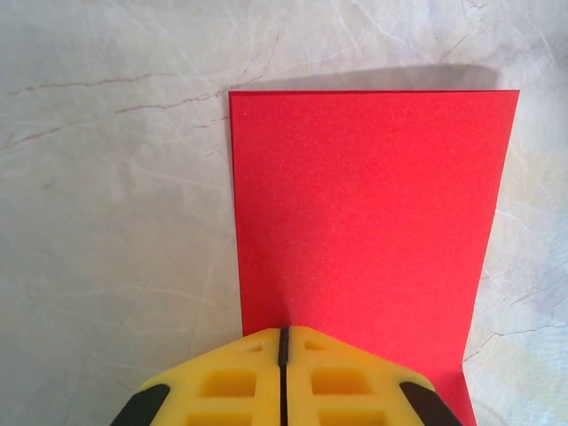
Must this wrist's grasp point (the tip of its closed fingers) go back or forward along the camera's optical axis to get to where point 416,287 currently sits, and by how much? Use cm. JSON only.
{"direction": "forward", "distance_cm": 2.1}

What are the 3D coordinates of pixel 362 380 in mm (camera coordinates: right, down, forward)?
(16, 32, 67)

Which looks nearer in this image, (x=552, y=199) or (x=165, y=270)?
(x=165, y=270)

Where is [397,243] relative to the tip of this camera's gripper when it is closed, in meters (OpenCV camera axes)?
(0.034, -0.026, 0.010)

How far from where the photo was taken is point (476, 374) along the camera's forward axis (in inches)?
6.39

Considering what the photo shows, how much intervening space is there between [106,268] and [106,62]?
36 millimetres

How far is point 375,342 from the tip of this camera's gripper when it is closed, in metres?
0.037

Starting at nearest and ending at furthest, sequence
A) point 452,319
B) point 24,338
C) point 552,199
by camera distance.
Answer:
point 24,338, point 452,319, point 552,199

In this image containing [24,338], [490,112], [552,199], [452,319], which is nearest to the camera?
[24,338]

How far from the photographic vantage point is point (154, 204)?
67 mm

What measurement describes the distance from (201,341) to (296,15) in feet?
0.243

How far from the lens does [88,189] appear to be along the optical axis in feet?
0.198

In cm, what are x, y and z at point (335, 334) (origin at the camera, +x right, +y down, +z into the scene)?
(1.7, 3.5, 10.1)

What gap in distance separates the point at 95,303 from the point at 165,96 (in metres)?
0.041

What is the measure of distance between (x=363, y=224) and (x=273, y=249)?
27mm

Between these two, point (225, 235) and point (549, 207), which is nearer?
point (225, 235)

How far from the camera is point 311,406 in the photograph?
0.056 meters

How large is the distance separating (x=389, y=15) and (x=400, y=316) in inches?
3.48

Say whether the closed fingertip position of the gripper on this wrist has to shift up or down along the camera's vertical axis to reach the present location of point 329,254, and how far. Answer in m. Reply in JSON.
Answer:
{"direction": "up", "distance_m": 0.025}

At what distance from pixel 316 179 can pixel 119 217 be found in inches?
1.72

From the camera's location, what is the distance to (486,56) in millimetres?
105

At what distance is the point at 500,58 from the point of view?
10.9 cm

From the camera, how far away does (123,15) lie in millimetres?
56

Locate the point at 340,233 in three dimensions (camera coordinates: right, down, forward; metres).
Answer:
(0.016, 0.005, 0.091)

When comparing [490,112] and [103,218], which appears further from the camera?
[490,112]

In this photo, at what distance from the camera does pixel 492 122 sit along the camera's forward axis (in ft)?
0.365

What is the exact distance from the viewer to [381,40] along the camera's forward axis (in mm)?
84
